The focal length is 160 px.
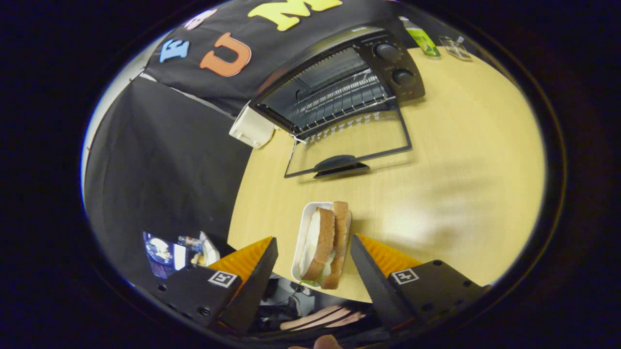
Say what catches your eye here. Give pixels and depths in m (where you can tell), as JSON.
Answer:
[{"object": "oven", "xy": [340, 77], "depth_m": 0.390}, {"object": "sandwich", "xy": [326, 245], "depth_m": 0.117}, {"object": "table", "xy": [460, 160]}]

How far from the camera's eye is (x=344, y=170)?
27.5 centimetres

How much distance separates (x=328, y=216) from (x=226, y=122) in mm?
1046

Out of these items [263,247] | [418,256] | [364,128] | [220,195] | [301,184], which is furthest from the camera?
[220,195]

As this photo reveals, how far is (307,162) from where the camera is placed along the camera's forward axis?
1.207ft

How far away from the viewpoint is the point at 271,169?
496 mm

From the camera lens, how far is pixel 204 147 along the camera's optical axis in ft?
2.494

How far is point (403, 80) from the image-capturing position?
0.582ft

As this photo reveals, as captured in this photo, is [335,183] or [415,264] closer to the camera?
[415,264]

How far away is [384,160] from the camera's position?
0.800ft

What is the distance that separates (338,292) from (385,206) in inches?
6.68

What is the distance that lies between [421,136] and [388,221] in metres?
0.170

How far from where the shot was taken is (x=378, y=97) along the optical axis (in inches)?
10.23

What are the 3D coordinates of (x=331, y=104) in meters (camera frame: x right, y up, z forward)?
(0.041, 0.206, 0.352)

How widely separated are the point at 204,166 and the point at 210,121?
0.337 metres

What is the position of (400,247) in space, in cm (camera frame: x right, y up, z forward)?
(11.2, -10.6, 16.0)

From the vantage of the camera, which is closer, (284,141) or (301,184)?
(301,184)

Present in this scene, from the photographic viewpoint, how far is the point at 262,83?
2.093 ft
